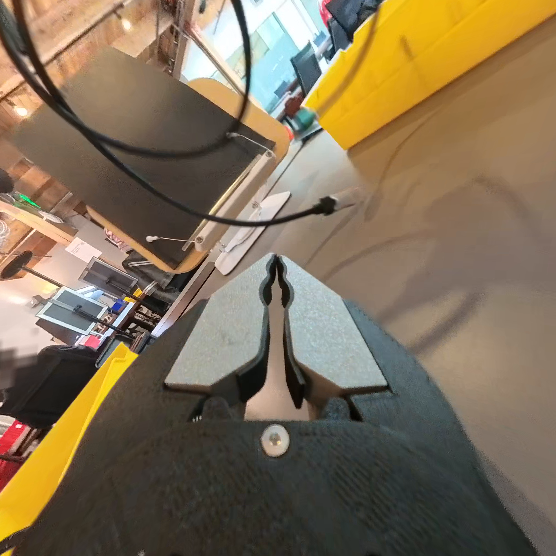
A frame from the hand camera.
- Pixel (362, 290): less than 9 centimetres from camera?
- No.
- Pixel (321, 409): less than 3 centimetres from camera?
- No.
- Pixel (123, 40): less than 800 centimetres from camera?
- Yes.
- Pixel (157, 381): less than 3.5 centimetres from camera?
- No.
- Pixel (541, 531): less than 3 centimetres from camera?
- No.
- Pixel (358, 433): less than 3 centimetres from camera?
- No.
